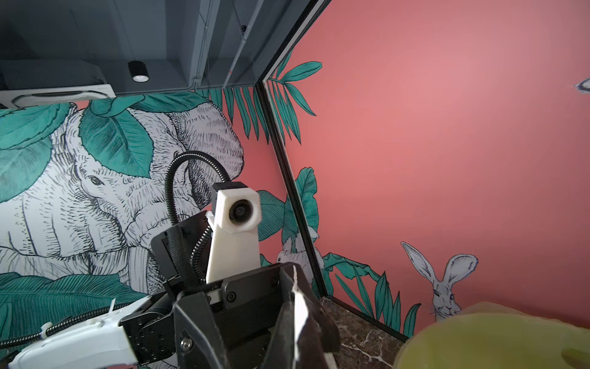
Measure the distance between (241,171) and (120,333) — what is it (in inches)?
25.01

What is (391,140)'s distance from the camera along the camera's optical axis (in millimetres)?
526

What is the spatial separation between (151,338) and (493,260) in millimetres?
599

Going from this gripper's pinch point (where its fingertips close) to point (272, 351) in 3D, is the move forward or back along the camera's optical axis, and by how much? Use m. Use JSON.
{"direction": "back", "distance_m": 0.031}

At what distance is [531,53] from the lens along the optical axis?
0.31m

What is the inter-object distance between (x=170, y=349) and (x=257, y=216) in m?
0.19

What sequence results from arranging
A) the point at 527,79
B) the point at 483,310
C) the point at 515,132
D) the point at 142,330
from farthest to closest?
1. the point at 515,132
2. the point at 527,79
3. the point at 483,310
4. the point at 142,330

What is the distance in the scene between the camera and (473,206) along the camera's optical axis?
1.389ft

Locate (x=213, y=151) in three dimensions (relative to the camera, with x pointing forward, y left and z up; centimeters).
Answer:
(78.1, 29.9, 13.4)

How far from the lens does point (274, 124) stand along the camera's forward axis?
0.91m

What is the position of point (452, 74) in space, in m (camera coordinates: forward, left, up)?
(0.396, -0.308, 0.206)

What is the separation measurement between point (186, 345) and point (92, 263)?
69.6 cm

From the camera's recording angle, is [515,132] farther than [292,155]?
No

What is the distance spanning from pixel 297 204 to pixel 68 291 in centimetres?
77.0

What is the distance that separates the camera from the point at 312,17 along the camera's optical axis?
2.041ft

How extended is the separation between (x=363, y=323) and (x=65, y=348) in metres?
0.76

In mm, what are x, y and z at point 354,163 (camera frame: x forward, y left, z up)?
(639, -192, 75)

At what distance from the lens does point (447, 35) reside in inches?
15.26

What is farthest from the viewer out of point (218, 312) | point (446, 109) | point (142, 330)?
point (446, 109)

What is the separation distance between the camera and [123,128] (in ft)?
2.13

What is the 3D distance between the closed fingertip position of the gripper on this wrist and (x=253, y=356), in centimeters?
11.3

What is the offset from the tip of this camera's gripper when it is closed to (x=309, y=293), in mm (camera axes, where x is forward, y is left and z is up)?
(67, -13, -26)

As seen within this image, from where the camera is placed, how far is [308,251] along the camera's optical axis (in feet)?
3.12

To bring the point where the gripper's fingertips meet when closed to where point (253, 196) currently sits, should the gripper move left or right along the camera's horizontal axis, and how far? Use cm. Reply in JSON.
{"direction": "left", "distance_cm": 3.4}

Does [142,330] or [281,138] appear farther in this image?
[281,138]

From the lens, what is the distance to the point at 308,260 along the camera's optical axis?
0.96 meters
